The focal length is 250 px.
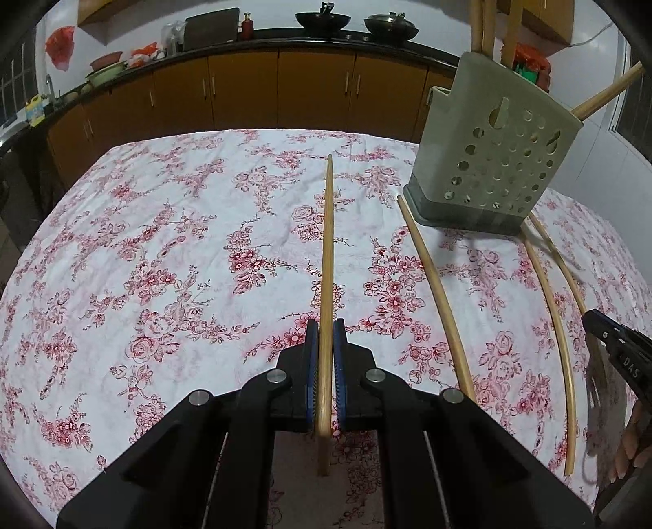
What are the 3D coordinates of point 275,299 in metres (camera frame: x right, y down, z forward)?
(-0.029, 0.021, 0.143)

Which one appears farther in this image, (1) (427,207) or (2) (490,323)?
(1) (427,207)

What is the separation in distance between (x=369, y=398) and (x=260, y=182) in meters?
0.20

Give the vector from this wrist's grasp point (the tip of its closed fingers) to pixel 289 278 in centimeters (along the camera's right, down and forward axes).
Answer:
(-2.2, -2.6, 2.3)

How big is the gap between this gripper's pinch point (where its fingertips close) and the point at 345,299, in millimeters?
25

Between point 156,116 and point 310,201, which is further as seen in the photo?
point 156,116

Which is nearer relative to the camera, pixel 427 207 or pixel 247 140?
pixel 427 207

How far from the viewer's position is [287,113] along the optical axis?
117.7cm

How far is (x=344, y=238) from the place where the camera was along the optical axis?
0.590ft

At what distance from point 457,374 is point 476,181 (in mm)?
143

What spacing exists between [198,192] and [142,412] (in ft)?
0.60

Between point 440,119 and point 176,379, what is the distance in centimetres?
23.6

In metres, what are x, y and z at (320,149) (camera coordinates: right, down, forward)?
(-0.005, -0.132, 0.268)

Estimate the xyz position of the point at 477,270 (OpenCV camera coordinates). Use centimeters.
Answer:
(11.9, 0.5, 17.1)

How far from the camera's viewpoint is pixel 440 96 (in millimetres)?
138

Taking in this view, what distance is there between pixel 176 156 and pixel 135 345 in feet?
0.78

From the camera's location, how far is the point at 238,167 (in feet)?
0.76

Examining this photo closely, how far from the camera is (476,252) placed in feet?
0.60

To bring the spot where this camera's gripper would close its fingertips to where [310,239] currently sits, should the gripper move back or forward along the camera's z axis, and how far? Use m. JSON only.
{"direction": "forward", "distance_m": 0.046}

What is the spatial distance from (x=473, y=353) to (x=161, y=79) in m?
1.70

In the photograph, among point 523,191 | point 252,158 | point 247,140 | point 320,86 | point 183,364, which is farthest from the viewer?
point 320,86

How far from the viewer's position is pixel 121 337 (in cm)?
11.2

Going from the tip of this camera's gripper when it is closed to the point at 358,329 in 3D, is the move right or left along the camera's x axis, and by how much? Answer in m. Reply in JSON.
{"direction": "right", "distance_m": 0.019}

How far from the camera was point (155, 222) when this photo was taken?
0.17 metres

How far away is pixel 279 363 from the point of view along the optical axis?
0.287 feet

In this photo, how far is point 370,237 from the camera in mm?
182

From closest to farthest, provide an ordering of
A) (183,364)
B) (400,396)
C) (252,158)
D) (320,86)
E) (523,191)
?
(400,396)
(183,364)
(523,191)
(252,158)
(320,86)
